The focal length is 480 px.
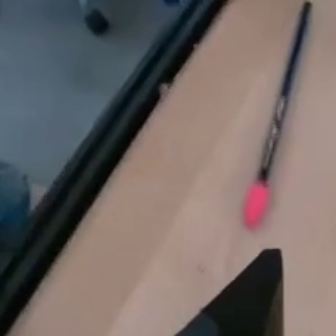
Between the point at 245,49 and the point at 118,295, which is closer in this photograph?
the point at 118,295

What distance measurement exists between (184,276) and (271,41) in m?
0.166

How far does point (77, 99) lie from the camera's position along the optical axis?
131.5cm

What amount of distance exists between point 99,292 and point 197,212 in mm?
67

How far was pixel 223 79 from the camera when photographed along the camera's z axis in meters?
0.313

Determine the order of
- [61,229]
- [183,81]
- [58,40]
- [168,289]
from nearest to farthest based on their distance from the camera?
[168,289] < [61,229] < [183,81] < [58,40]

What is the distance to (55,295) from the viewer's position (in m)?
0.272

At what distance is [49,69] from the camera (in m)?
1.389

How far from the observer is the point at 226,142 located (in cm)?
29.1

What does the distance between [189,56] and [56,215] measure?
135mm

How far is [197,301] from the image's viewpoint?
25.0 cm

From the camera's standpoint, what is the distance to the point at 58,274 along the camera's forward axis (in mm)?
277

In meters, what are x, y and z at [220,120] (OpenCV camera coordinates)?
(0.033, -0.030, 0.299)

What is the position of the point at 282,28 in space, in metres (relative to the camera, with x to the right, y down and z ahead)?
(0.078, -0.095, 0.322)

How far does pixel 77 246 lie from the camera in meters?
0.282

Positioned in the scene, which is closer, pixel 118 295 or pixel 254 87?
pixel 118 295

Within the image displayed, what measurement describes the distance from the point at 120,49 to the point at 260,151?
1141mm
